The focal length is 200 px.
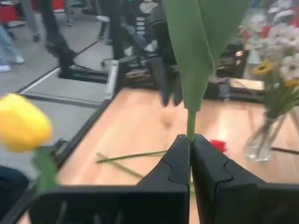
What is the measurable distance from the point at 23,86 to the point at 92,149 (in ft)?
7.610

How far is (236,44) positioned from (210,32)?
22.0 centimetres

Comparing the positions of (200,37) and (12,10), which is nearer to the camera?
(200,37)

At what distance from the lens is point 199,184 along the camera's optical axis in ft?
0.253

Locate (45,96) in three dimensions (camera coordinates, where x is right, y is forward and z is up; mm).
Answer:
(-1111, 2262, 164)

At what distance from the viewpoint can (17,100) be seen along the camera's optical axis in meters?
0.159

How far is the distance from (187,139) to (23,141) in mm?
130

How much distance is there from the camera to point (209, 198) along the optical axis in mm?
64

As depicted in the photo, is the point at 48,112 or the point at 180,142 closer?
the point at 180,142

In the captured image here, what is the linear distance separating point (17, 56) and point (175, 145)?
11.843 feet

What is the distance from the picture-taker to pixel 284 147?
1.720ft

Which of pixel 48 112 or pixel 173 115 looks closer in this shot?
pixel 173 115

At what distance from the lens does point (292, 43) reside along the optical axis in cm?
28.1

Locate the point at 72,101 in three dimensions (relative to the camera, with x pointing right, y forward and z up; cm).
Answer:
(-79.7, 218.5, 11.4)

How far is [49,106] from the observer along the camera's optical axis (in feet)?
6.944

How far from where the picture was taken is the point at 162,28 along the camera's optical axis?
288mm

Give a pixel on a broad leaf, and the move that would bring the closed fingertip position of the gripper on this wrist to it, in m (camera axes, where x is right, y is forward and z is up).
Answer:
[195,43], offset (0.001, -0.018, 0.049)

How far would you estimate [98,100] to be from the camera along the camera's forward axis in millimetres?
2185
